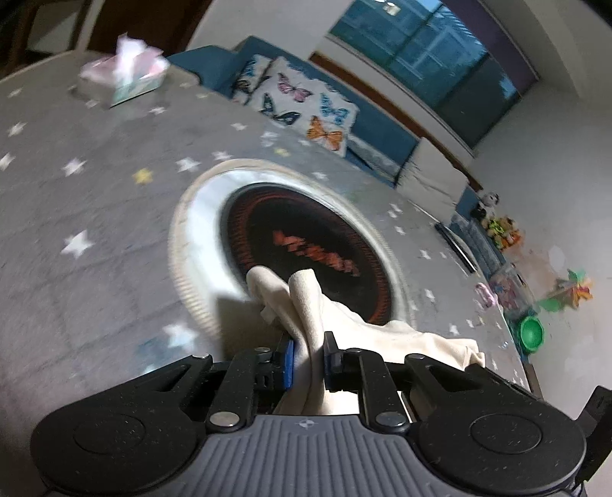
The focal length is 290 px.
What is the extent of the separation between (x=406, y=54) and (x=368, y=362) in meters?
2.904

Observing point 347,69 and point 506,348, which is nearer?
point 506,348

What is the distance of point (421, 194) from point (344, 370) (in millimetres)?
2059

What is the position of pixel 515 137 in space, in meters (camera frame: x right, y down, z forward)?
(2.146, -1.353, 2.119)

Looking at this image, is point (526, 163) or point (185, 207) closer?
point (185, 207)

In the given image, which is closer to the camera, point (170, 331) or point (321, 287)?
point (170, 331)

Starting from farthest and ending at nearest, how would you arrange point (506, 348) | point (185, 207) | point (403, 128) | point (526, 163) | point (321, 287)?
point (526, 163), point (403, 128), point (506, 348), point (321, 287), point (185, 207)

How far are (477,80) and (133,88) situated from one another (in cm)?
315.1

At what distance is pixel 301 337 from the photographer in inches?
5.76

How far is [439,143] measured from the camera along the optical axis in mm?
2397

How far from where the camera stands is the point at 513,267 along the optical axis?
172.1 cm

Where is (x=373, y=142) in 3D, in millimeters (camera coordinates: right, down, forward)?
(452, -866, 1785)

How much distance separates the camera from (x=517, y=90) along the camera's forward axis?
6.624 feet

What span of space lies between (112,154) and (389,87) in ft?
8.161

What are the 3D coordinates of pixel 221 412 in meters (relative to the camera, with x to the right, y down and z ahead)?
(-0.021, 0.035, 0.061)

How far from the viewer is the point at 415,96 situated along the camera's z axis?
213.3 centimetres

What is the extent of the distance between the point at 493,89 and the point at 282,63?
7.785ft

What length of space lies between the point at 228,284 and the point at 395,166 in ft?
6.522

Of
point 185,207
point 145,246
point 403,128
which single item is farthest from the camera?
point 403,128

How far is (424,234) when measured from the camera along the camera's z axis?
588mm

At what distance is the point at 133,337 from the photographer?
15.3cm

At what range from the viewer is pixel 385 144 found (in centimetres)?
180.7

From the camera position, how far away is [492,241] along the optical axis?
2039mm
